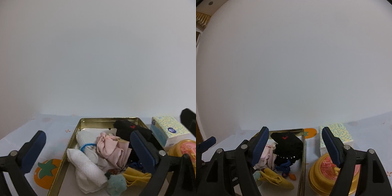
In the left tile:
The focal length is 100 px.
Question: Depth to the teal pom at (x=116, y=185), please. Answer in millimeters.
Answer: Approximately 109 mm.

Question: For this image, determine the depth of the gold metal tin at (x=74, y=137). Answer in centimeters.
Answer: Depth: 25.2 cm.

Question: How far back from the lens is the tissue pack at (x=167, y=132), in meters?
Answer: The tissue pack at (x=167, y=132) sits about 0.223 m away.

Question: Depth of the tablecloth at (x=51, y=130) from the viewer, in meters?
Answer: I'd say 0.339 m.

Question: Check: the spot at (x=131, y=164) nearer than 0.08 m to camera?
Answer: no

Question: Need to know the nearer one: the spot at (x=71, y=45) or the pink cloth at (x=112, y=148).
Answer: Closer: the pink cloth at (x=112, y=148)

